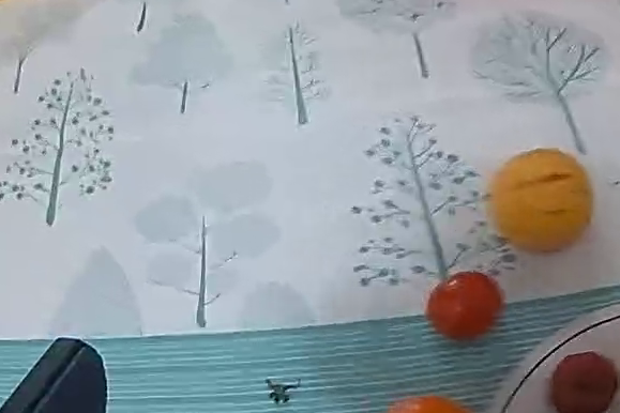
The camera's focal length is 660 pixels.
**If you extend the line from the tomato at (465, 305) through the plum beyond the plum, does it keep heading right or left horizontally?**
right

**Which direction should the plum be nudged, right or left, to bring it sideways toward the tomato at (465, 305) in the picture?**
left

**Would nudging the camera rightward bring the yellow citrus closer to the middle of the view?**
yes

